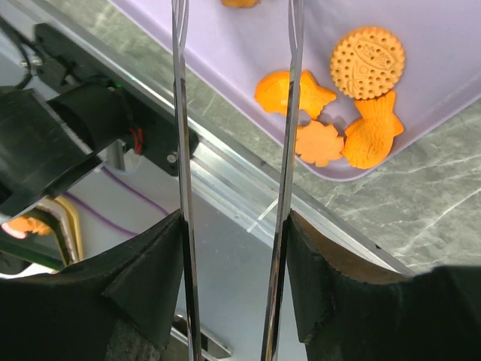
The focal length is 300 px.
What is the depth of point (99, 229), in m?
0.506
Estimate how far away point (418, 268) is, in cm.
30.5
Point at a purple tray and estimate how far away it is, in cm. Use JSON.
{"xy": [236, 45], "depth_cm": 23.5}
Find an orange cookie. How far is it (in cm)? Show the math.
Pixel: (368, 56)
Edge pixels: (331, 63), (403, 63)
Size in the image = 403 − 331 = 72 px
True size ≈ 4.6 cm
Depth = focal length × true size ÷ size in the image = 300 × 4.6 ÷ 72 = 19.2 cm
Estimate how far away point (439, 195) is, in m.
0.249
